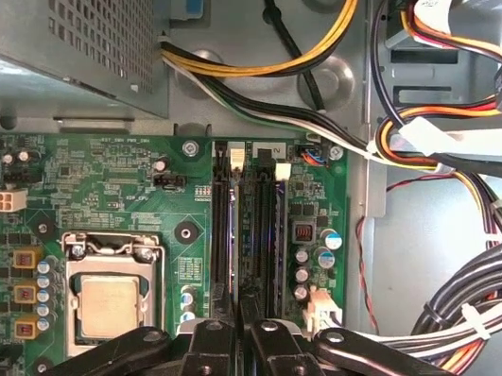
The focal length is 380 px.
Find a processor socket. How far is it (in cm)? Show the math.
Position in the image: (112, 271)
Opposite edges: (67, 294), (165, 290)
Size in pixels = sqrt((165 - 67)^2 + (294 - 290)^2) = 98 px
Physical size: about 4.9 cm
Depth = focal length * physical size / size in pixels = 380 * 4.9 / 98 = 19.0 cm
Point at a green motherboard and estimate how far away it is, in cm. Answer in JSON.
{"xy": [60, 243], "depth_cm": 19.4}
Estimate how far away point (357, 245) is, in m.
0.194
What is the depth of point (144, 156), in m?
0.192
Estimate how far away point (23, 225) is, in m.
0.195
